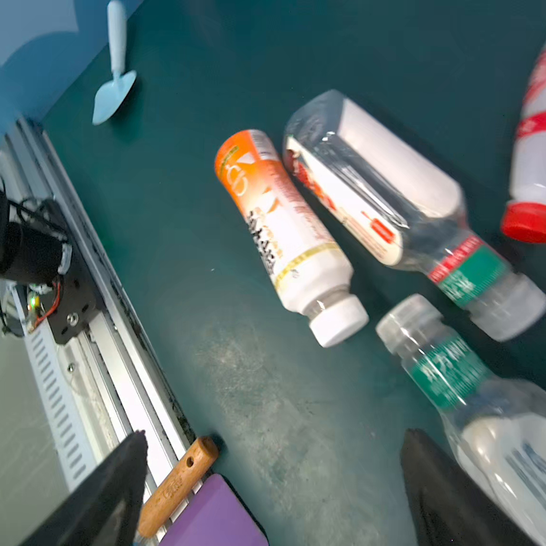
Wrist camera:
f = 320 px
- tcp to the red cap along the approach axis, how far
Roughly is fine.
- 14 centimeters
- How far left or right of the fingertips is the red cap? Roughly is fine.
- 18 centimeters to the right
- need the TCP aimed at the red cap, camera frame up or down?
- up
